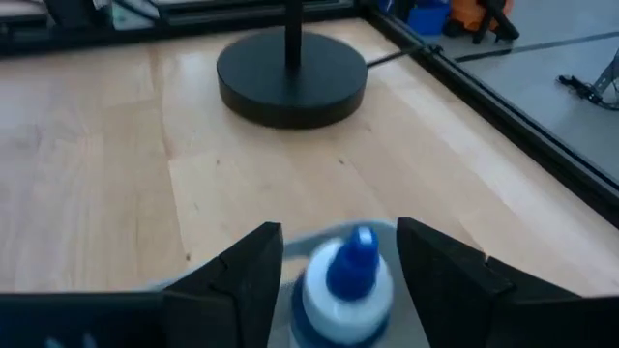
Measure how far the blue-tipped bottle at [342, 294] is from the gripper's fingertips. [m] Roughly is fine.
0.03 m
